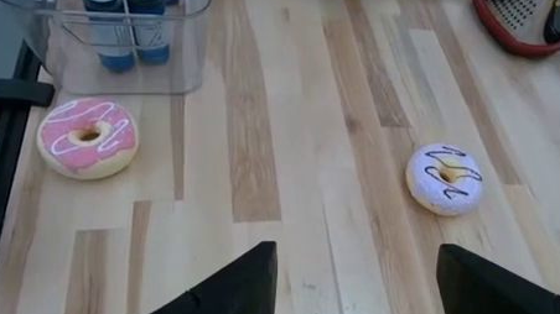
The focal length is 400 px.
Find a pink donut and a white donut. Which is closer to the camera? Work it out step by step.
Pink donut: pixel (88, 135), depth ~ 37.2 cm
White donut: pixel (442, 172), depth ~ 43.2 cm
Comparison: 37.2 < 43.2
Closer to the camera: pink donut
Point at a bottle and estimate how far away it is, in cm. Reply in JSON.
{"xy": [110, 35], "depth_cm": 34.9}
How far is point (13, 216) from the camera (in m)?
0.333
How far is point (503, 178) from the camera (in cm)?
47.8
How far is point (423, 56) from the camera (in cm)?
56.2
